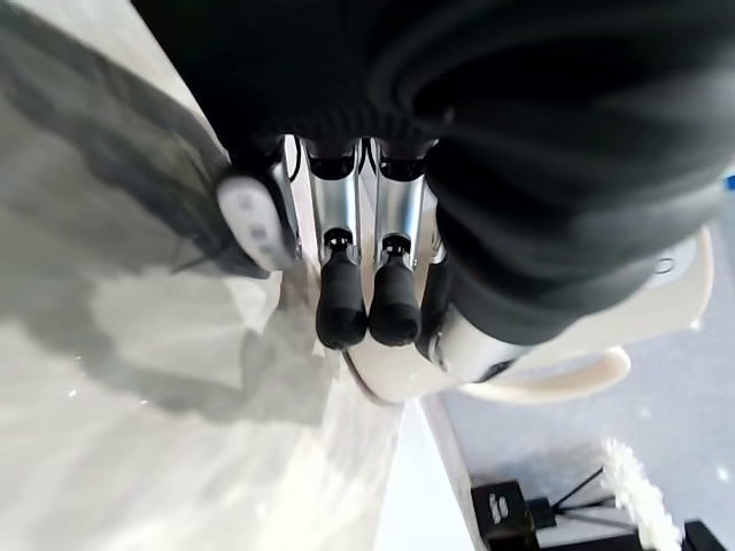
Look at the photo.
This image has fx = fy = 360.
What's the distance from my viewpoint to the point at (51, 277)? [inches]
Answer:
2.4 in
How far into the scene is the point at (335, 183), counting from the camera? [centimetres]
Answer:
11.4 cm
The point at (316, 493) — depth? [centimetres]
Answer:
10.7 cm
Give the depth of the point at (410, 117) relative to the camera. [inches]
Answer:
2.4 in
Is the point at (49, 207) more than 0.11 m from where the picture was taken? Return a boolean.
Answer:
false
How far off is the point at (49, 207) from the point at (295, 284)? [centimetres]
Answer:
7.7 cm
